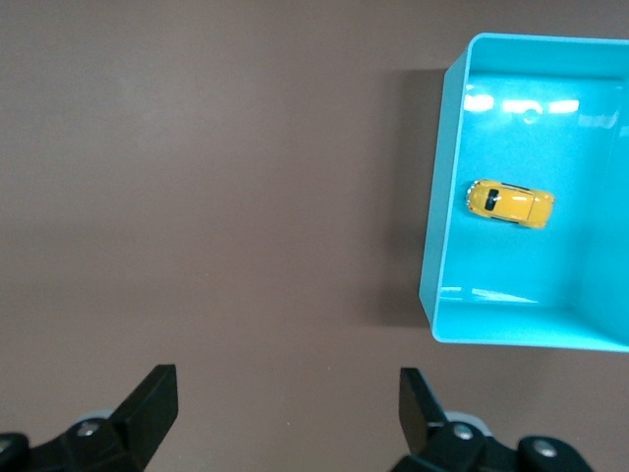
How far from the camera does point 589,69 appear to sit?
43.5 centimetres

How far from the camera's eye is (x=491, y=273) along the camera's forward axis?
512 mm

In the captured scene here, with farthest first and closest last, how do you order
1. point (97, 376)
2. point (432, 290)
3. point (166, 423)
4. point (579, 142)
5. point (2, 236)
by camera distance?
point (97, 376), point (2, 236), point (579, 142), point (432, 290), point (166, 423)

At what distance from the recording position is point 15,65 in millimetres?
463

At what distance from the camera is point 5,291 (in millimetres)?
525

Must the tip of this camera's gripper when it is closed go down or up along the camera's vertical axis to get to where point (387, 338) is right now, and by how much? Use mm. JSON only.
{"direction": "down", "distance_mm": 82}

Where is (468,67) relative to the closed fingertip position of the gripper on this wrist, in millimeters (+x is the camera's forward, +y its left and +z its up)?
(191, -153, 220)

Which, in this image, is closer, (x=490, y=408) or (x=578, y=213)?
(x=578, y=213)

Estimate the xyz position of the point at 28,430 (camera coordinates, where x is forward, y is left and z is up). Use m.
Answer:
(0.572, 0.436, -0.292)

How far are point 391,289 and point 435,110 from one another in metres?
0.238

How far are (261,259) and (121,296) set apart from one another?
0.205 metres

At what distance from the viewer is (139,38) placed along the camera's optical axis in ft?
1.493

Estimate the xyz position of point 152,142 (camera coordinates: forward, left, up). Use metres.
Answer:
(0.481, 0.208, 0.121)

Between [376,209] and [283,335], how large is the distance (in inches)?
8.57

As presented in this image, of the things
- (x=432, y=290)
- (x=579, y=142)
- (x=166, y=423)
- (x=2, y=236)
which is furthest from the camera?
(x=2, y=236)

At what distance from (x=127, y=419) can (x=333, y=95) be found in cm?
42.8

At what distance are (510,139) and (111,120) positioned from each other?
1.649 ft

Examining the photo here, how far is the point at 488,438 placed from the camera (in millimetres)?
104

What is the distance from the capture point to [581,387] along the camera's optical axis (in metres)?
0.546

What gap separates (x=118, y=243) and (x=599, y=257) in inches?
24.49

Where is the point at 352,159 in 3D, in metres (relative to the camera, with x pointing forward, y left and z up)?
(0.483, -0.045, 0.099)

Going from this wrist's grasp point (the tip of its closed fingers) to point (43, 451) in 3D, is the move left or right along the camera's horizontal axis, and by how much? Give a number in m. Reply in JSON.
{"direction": "left", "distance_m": 0.064}

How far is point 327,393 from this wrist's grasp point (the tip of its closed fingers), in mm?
425

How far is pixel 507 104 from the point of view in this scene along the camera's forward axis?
466 millimetres

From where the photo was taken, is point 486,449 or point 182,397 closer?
point 486,449

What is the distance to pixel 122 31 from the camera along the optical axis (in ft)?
1.488
